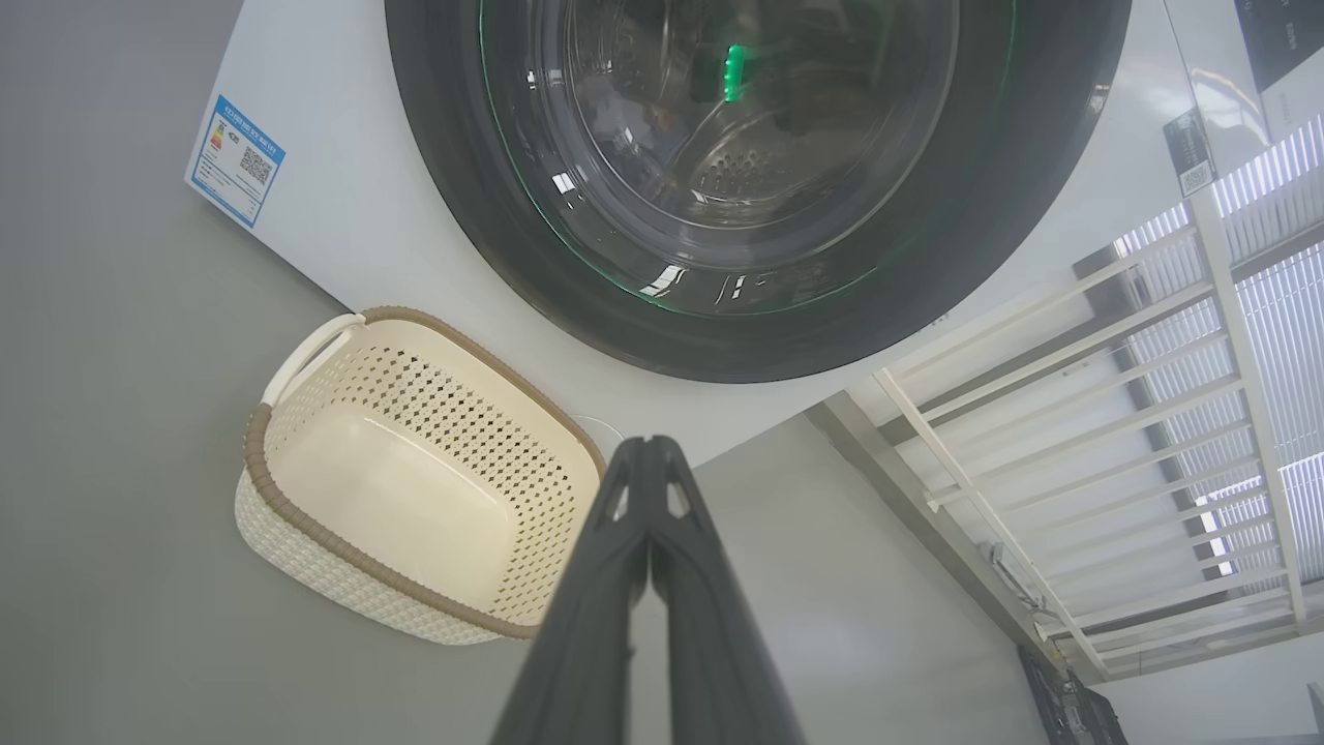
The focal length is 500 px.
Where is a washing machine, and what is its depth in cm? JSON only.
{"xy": [700, 195], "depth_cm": 43.3}
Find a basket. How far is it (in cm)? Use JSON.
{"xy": [420, 479], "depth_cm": 51.3}
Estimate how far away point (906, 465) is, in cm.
172.5
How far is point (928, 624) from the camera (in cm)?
132.8
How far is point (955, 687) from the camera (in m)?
1.24
